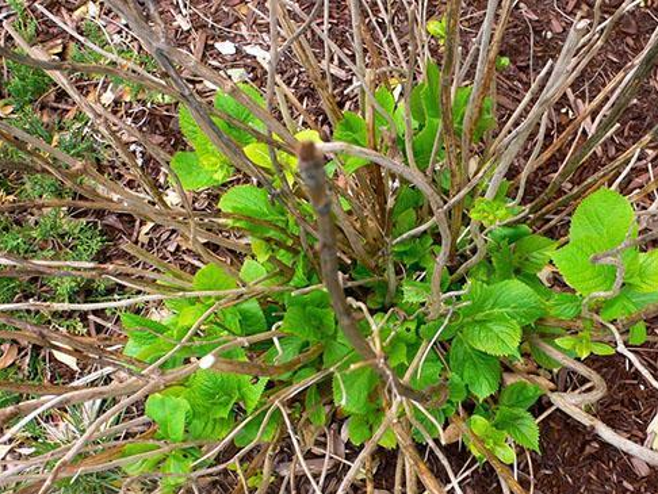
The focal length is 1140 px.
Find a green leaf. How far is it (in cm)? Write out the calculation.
Pixel: (593, 240)
Endpoints: (576, 288), (615, 191)
Apparent size = sqrt((615 - 576)^2 + (288 - 191)^2) = 105 px
Real size: about 9.4 cm
Depth = focal length * real size / apparent size = 1140 * 9.4 / 105 = 102.1 cm
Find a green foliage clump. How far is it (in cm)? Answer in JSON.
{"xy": [394, 316], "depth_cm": 126.7}
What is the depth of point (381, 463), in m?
1.359
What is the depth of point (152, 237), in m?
1.556
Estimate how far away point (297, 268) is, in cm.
125.8
